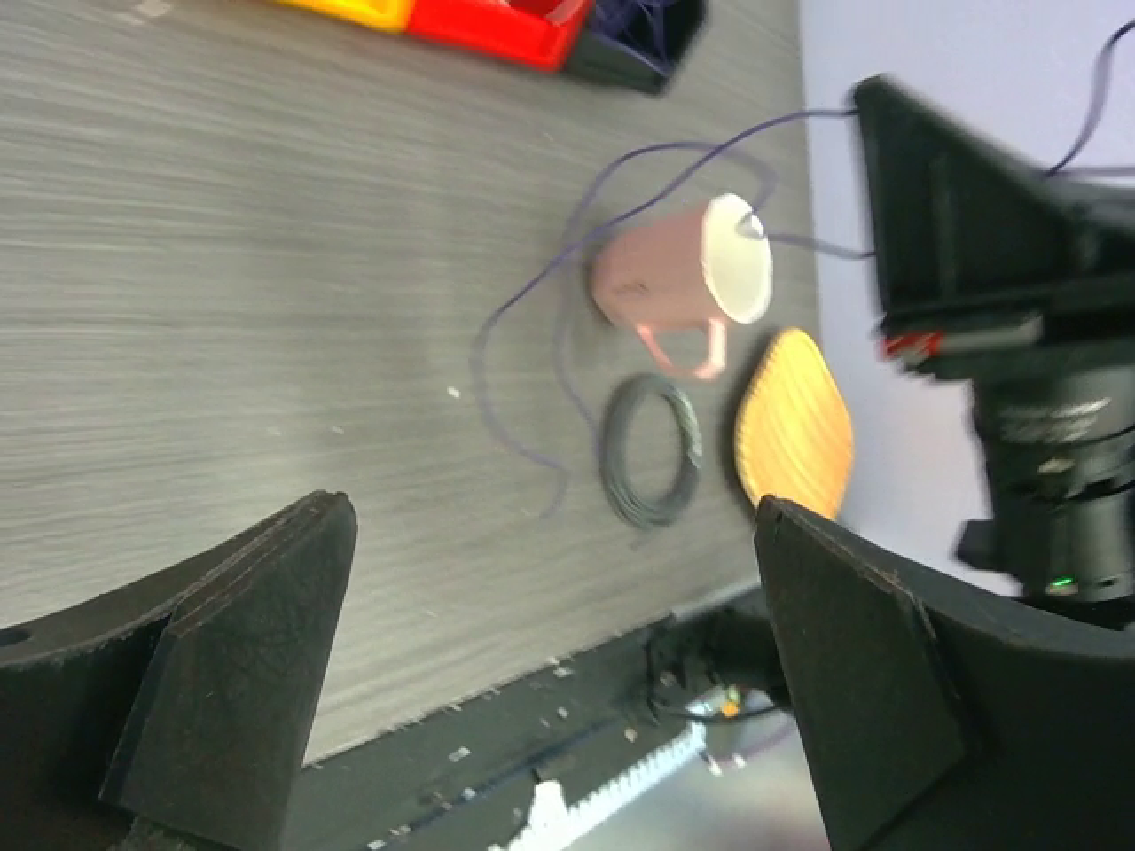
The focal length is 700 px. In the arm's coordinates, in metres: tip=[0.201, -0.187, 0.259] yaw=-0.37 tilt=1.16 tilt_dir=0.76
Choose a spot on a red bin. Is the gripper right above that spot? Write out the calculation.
Red bin: pixel (534, 34)
Going straight down, the gripper lands at: (187, 505)
Gap right in the image ≈ 0.169 m
Gap up in the image ≈ 0.293 m
Image right, in the arm's axes = (cos(yaw), sin(yaw)) = (cos(-0.37), sin(-0.37)) = (0.932, -0.362)
Image up, in the arm's axes = (-sin(yaw), cos(yaw)) = (0.362, 0.932)
Move = gap right * image right + gap up * image up = 0.169 * (0.932, -0.362) + 0.293 * (0.362, 0.932) = (0.264, 0.212) m
Goal = tip + move = (0.201, -0.187) + (0.264, 0.212) = (0.465, 0.025) m
Distance to move = sqrt(0.264^2 + 0.212^2) = 0.339 m
Lined up (within 0.02 m)? 0.339 >= 0.02, so no
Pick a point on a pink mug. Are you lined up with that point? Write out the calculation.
Pink mug: pixel (692, 270)
Going straight down, the gripper lands at: (187, 505)
Gap right in the image ≈ 0.255 m
Gap up in the image ≈ 0.148 m
Image right, in the arm's axes = (cos(yaw), sin(yaw)) = (cos(-0.37), sin(-0.37)) = (0.932, -0.362)
Image up, in the arm's axes = (-sin(yaw), cos(yaw)) = (0.362, 0.932)
Move = gap right * image right + gap up * image up = 0.255 * (0.932, -0.362) + 0.148 * (0.362, 0.932) = (0.291, 0.046) m
Goal = tip + move = (0.201, -0.187) + (0.291, 0.046) = (0.492, -0.141) m
Distance to move = sqrt(0.291^2 + 0.046^2) = 0.295 m
Lined up (within 0.02 m)? 0.295 >= 0.02, so no
